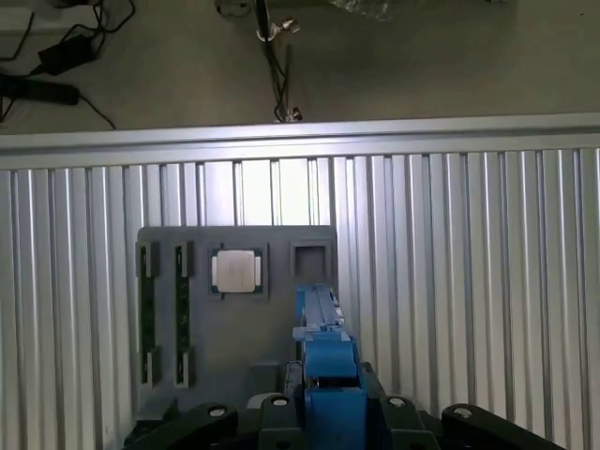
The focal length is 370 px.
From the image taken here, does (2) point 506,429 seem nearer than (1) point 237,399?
Yes

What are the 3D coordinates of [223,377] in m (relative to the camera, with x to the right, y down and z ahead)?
(-0.077, 0.151, 0.376)

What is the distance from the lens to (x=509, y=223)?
0.385 meters

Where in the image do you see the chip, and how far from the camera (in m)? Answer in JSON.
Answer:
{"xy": [237, 273], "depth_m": 0.363}

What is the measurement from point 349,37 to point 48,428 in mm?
1280

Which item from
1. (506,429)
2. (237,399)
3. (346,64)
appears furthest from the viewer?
(346,64)

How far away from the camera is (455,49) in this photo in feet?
4.053

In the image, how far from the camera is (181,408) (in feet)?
1.223

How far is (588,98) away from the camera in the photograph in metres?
1.227

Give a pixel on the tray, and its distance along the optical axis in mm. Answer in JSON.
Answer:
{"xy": [235, 347], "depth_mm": 377}

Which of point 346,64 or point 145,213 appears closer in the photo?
point 145,213

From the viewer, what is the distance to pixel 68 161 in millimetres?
386

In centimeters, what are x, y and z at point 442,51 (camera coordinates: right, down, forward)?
(48.5, -60.2, 123.4)

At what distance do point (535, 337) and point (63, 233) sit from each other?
50.9 cm

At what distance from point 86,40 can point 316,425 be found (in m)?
1.492

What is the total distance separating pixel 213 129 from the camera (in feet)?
1.267

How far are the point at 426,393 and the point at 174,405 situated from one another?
0.258 meters

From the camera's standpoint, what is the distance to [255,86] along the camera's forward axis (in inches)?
48.88

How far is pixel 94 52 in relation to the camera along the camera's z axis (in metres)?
1.235
